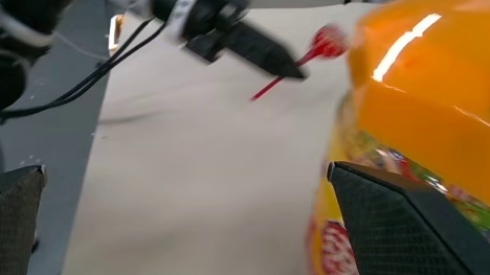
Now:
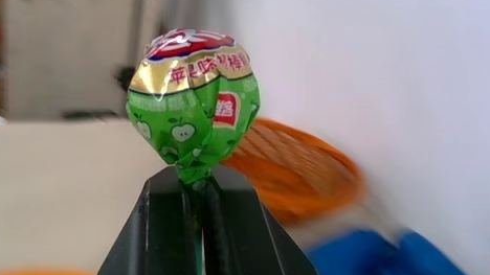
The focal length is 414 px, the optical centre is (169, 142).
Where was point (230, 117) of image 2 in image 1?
moved
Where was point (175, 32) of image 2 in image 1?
moved
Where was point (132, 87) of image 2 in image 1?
moved
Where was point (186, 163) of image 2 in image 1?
moved
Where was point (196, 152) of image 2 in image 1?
moved
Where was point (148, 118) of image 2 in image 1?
moved
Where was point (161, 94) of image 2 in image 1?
out of view
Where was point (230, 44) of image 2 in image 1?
moved
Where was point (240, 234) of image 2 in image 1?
on the gripper
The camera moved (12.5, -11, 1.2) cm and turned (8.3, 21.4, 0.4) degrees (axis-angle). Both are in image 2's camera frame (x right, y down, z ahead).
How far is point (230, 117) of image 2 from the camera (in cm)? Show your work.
Match in image 1: it moved, so can't triangulate
Depth ≈ 7.9 cm
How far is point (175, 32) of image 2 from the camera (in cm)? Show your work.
Match in image 1: it moved, so can't triangulate
Depth ≈ 8.8 cm
